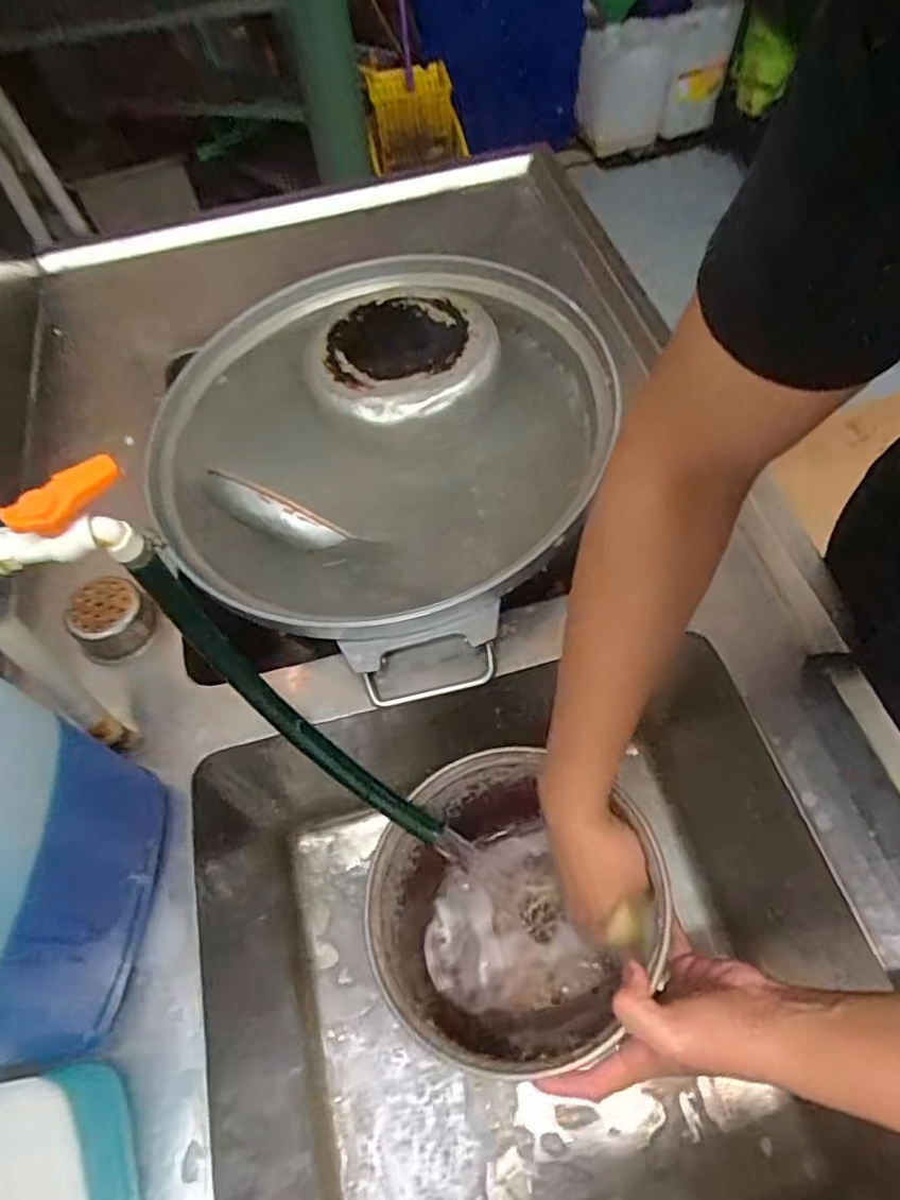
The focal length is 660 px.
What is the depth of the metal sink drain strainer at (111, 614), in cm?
58.5
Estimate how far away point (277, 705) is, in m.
0.49
